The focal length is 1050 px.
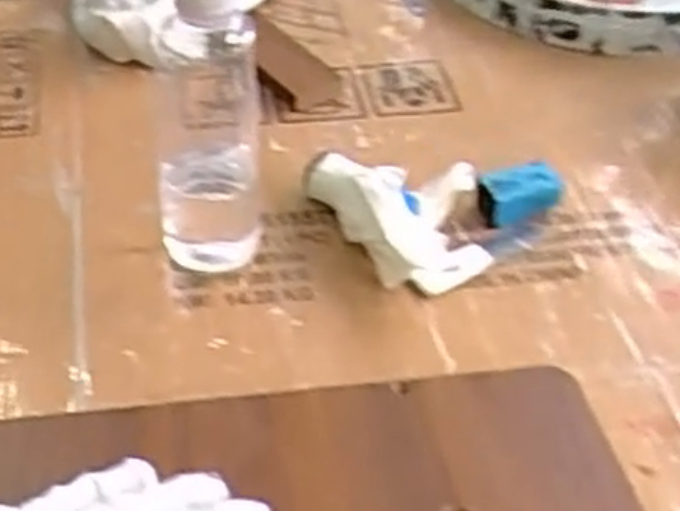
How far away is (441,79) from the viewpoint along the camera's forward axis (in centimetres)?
73.1

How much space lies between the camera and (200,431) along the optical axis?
0.51 metres

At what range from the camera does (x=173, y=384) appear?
53.3 centimetres

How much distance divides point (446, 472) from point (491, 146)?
262 millimetres

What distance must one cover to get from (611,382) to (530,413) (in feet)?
0.19

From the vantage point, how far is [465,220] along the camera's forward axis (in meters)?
0.65

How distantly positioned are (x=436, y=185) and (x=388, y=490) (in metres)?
0.22

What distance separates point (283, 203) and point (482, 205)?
0.397ft

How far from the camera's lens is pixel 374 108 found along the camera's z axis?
71.7 centimetres

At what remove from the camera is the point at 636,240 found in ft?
2.08

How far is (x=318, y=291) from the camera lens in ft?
1.96

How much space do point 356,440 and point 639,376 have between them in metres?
0.16

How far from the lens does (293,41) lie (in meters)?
0.77

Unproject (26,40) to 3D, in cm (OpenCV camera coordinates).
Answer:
(-23.6, -16.2, 76.3)

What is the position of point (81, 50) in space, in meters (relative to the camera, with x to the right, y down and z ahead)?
(-0.196, -0.155, 0.771)

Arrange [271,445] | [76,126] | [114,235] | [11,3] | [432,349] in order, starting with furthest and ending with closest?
[11,3] > [76,126] > [114,235] > [432,349] > [271,445]

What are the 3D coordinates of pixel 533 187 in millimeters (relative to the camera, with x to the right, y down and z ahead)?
(114, -41, 636)

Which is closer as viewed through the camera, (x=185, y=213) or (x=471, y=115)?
(x=185, y=213)

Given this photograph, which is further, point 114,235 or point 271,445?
point 114,235

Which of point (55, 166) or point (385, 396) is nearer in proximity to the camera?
point (385, 396)

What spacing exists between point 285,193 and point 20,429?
23.3cm

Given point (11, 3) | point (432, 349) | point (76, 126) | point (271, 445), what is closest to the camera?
point (271, 445)

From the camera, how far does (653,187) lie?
0.67m
